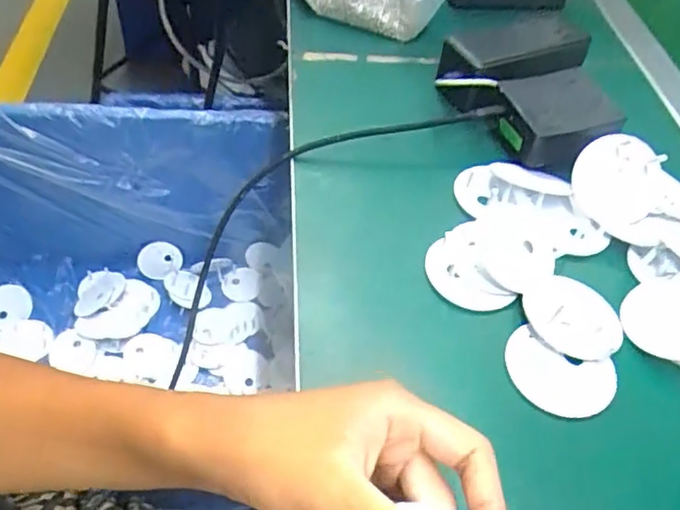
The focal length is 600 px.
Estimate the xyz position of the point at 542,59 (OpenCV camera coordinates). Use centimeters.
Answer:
(16.0, -15.5, 47.2)

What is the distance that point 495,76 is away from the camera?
18.00 inches

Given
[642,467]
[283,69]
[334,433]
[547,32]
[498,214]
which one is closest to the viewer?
[334,433]

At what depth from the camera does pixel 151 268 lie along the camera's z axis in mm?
852

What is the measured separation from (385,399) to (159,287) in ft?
2.209

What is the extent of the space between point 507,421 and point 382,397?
4.89 inches

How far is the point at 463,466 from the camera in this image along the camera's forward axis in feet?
0.800

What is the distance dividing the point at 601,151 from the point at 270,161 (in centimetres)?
39.2

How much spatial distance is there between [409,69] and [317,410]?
369 millimetres

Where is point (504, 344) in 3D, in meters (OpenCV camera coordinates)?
(0.099, 0.054, 0.360)

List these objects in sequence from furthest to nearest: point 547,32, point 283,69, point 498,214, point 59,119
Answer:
point 283,69
point 59,119
point 547,32
point 498,214

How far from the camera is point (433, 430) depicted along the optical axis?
24.4 centimetres

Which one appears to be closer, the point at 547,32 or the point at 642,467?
the point at 642,467

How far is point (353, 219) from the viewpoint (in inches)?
16.37

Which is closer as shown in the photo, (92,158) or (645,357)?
(645,357)

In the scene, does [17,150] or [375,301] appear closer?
[375,301]

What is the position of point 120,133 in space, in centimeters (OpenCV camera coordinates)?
(-25.3, -14.0, 68.9)

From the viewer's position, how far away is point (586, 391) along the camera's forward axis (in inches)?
13.48

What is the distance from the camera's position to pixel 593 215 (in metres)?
0.421

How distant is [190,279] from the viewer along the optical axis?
860mm

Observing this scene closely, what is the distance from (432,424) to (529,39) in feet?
1.159

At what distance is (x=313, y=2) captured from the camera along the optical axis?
55.9cm

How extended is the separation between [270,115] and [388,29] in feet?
0.736
